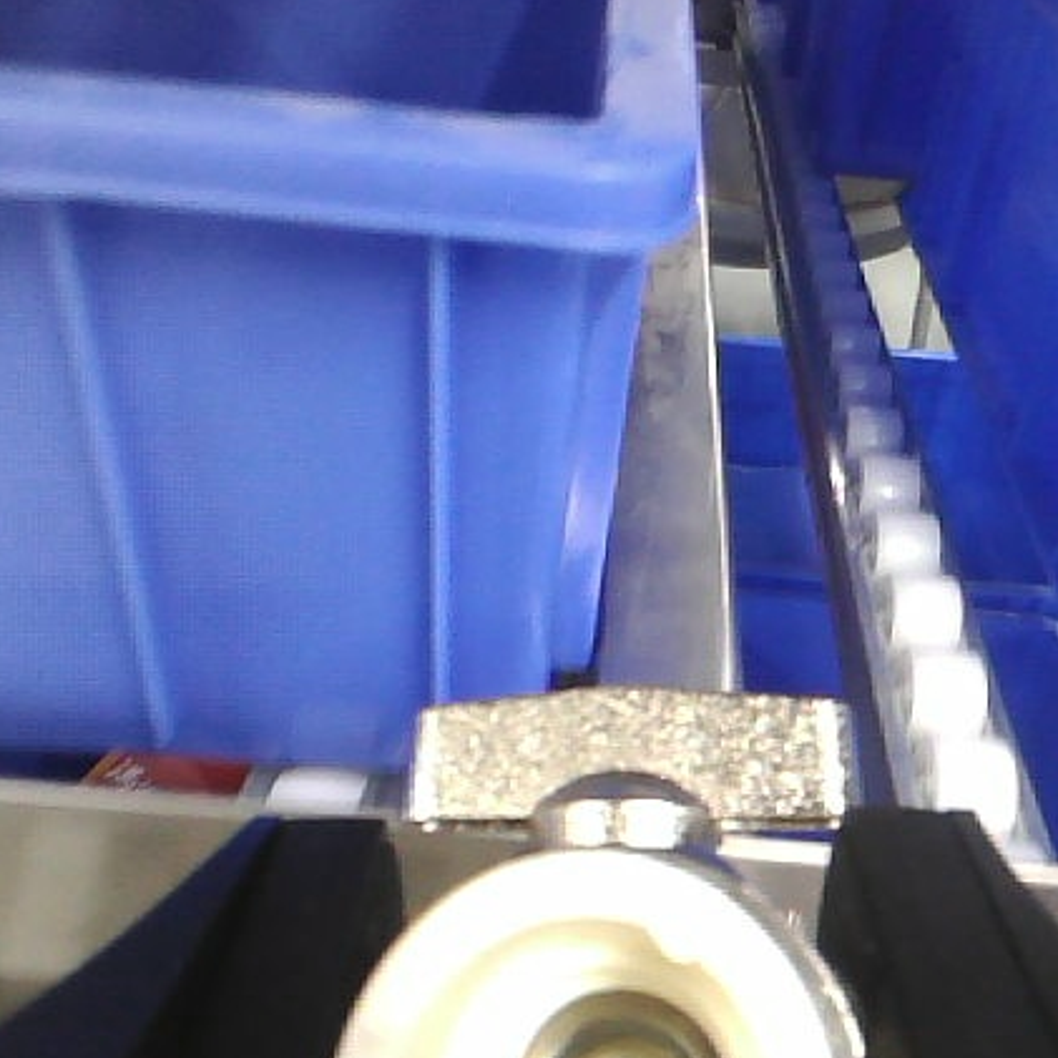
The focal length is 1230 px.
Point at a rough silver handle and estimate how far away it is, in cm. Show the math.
Position in the image: (637, 752)
Opposite edges: (416, 749), (846, 764)
Size in the image = sqrt((846 - 416)**2 + (764 - 749)**2) = 430 px
True size ~ 3.6 cm
Depth = focal length * true size / size in the image = 1230 * 3.6 / 430 = 10.3 cm
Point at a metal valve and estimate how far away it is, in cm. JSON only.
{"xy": [599, 1056], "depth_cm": 9.1}
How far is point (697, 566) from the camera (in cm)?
35.5
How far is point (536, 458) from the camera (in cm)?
24.3
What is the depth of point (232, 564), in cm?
26.2
